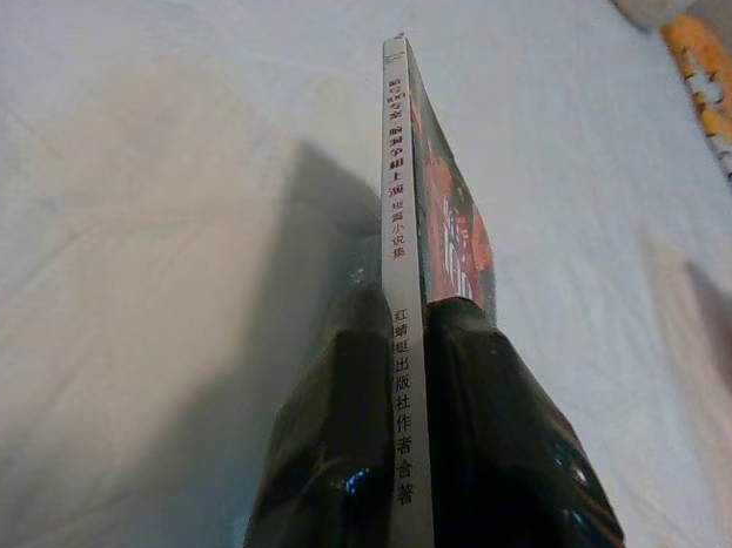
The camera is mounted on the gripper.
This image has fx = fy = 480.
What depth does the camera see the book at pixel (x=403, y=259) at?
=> Approximately 3.7 inches.
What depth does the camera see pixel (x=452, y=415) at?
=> Approximately 2.5 inches.
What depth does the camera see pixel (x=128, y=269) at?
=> Approximately 6.2 inches.
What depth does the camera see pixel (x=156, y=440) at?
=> Approximately 5.5 inches.
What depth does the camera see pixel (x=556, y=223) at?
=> Approximately 14.1 inches.
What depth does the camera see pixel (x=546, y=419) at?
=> Approximately 2.4 inches.
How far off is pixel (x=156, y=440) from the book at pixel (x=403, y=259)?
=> Approximately 3.8 inches.
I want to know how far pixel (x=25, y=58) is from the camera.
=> Approximately 6.8 inches.
